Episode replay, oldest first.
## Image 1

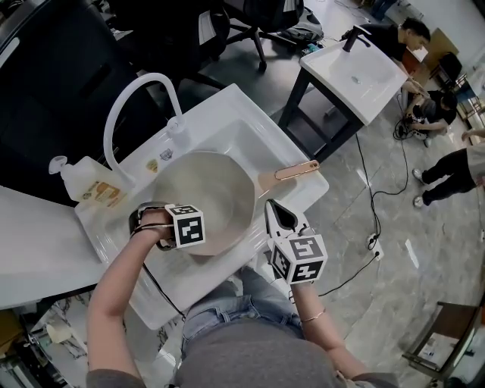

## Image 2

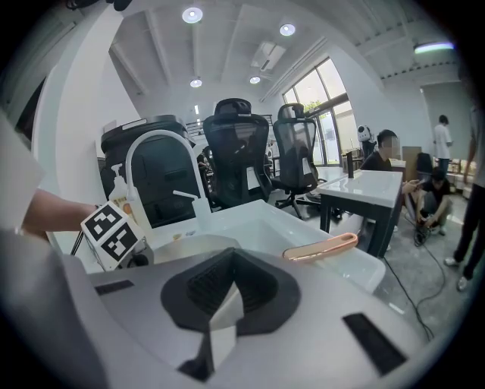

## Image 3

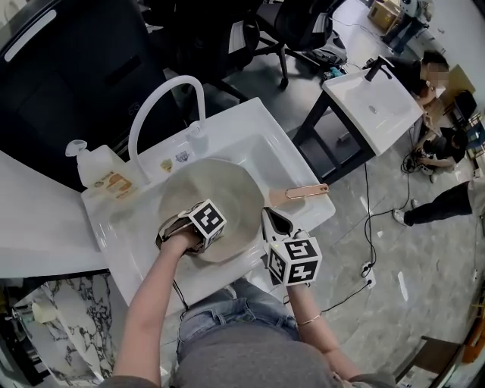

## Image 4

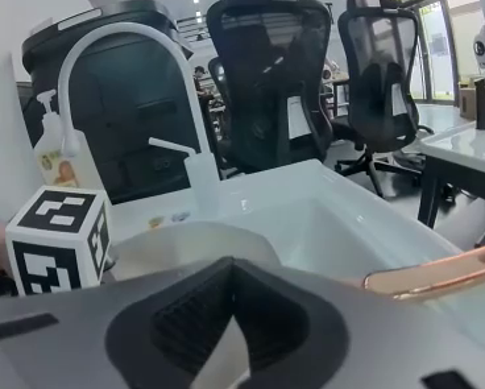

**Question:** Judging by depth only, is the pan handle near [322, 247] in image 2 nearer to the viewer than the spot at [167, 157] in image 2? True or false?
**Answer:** True

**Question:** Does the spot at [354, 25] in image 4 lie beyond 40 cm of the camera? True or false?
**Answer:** True

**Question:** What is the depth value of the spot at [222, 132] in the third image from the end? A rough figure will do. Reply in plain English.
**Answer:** Looks like 68 cm.

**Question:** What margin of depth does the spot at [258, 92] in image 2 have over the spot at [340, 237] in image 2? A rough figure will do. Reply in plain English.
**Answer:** Roughly 431 cm.

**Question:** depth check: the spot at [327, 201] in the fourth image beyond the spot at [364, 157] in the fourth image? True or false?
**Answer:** False

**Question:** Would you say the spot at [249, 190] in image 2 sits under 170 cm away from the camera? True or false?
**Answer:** True

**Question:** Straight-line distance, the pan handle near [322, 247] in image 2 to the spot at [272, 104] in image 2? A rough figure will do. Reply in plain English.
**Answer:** Straight line: 674 cm.

